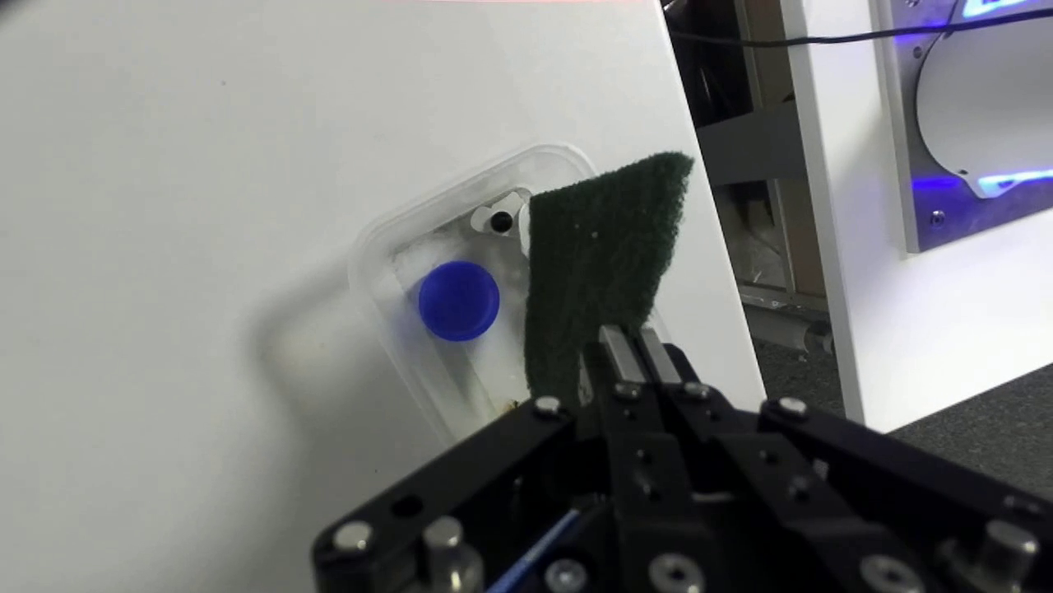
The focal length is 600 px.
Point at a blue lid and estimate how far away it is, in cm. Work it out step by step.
Pixel: (458, 301)
Opposite edges: (418, 301), (498, 301)
Apparent size = 498 − 418 = 80 px
True size ≈ 3.8 cm
Depth = focal length × true size ÷ apparent size = 600 × 3.8 ÷ 80 = 28.5 cm
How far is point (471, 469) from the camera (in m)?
0.103
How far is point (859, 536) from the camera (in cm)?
8.1
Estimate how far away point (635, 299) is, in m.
0.163
